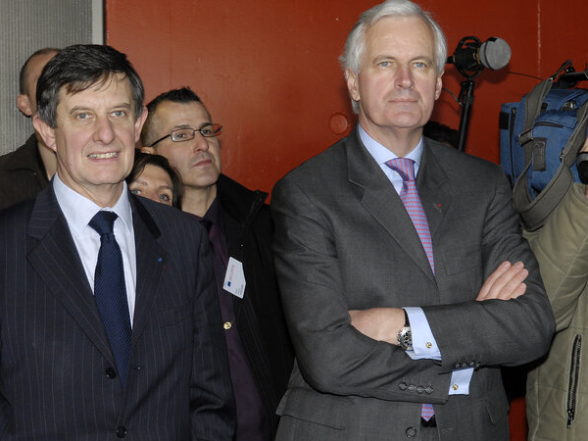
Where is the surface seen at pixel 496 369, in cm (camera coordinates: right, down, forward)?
(57, 42, 218)

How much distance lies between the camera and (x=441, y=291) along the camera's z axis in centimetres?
209

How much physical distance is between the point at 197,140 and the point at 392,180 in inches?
46.6

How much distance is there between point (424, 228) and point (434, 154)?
29cm

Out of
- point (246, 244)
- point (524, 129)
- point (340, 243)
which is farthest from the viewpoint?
point (246, 244)

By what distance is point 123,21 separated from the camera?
11.5 feet

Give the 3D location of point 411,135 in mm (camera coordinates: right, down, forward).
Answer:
(344, -249, 2264)

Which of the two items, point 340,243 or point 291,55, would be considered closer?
point 340,243

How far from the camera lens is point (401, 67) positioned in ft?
7.32

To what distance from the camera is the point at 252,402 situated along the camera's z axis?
275 cm

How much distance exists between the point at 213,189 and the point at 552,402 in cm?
155

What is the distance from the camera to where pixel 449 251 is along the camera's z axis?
2132 millimetres

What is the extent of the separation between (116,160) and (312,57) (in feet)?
6.41

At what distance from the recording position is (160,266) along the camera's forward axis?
1995 millimetres

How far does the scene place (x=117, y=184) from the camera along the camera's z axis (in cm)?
203

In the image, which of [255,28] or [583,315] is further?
[255,28]

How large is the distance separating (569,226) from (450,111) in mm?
1812

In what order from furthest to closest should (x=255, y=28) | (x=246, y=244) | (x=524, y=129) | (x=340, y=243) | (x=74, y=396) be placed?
(x=255, y=28) → (x=246, y=244) → (x=524, y=129) → (x=340, y=243) → (x=74, y=396)

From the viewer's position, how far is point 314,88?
148 inches

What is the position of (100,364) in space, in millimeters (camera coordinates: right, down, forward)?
(-455, 337, 1812)

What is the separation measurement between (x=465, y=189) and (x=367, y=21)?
0.58 m

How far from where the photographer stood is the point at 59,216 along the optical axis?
192cm

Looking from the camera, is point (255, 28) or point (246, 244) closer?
point (246, 244)
